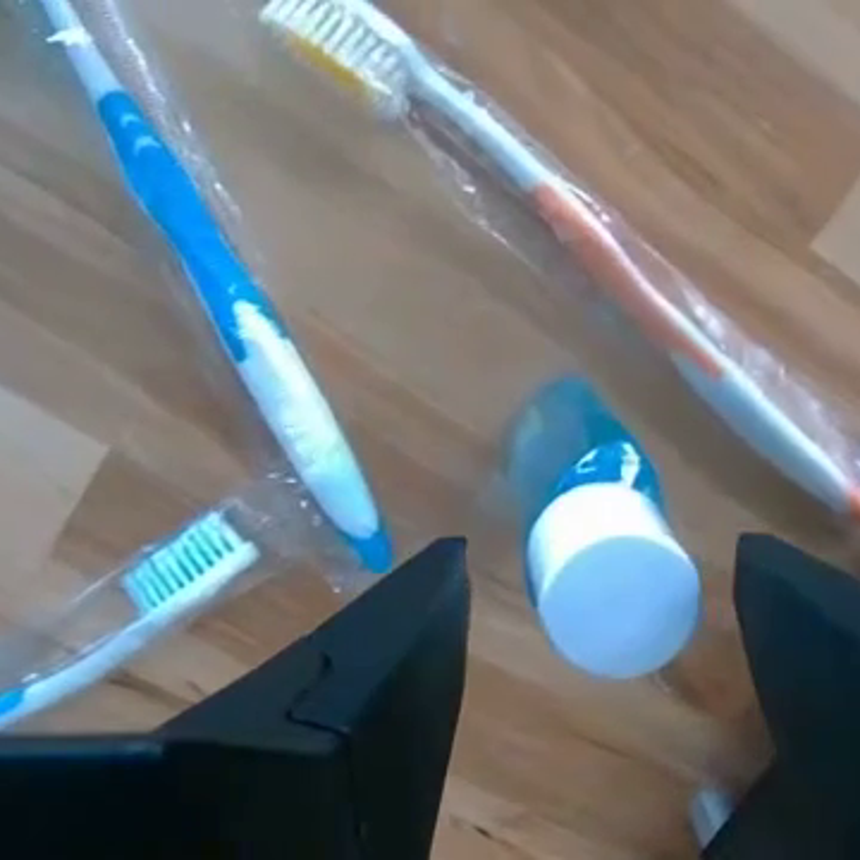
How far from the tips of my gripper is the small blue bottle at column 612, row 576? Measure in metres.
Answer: 0.004 metres.
